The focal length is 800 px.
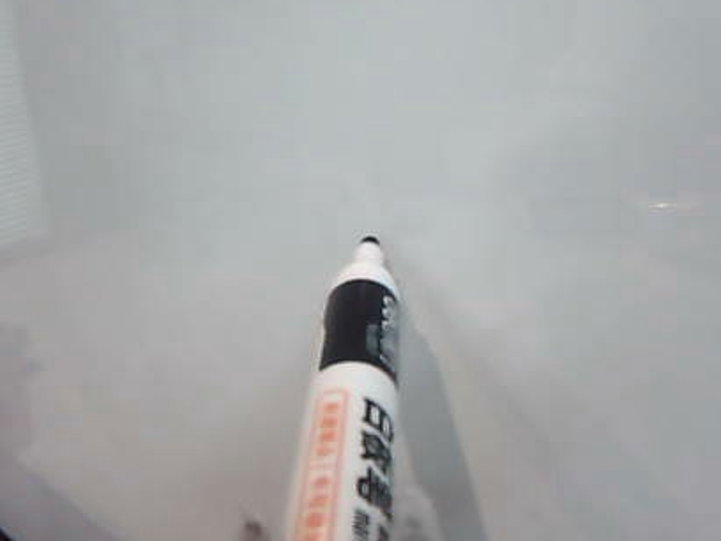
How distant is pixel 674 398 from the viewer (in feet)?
0.504

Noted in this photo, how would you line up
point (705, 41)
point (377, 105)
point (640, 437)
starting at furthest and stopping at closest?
point (377, 105) > point (640, 437) > point (705, 41)

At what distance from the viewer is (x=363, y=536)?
0.316ft

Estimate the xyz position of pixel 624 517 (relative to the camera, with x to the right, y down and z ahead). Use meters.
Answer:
(0.056, 0.052, 0.170)

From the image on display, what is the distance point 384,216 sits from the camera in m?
0.193

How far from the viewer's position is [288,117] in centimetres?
20.6

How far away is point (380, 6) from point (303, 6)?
2.6 centimetres

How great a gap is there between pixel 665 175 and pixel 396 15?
6.8 centimetres

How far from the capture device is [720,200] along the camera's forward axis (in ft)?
0.444

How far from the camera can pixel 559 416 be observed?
174 mm

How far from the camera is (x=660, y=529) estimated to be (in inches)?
6.50

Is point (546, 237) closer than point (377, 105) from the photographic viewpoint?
Yes

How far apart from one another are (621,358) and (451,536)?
0.078 meters

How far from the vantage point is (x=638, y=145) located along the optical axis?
0.142 m

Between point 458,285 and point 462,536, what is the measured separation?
0.225 ft

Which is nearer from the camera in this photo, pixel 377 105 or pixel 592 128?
pixel 592 128

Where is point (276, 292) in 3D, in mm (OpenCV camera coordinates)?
(-24, 6, 233)
